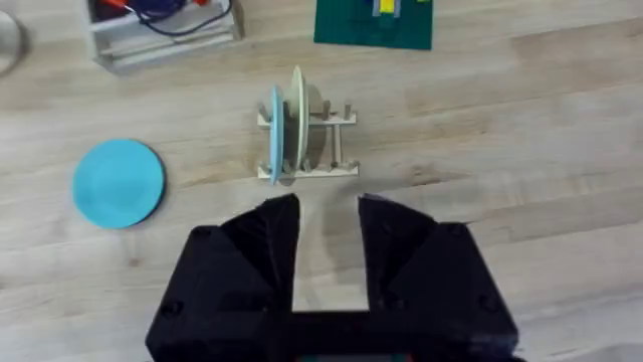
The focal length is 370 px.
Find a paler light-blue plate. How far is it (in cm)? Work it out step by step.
Pixel: (119, 175)
Endpoints: (73, 183), (164, 183)
Span in pixels = 164 - 73 = 91 px
Physical span ~ 11.6 cm
Depth = focal length * physical span / span in pixels = 370 * 11.6 / 91 = 47.2 cm
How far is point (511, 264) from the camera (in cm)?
46.2
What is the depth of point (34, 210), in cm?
47.0
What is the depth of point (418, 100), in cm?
49.1
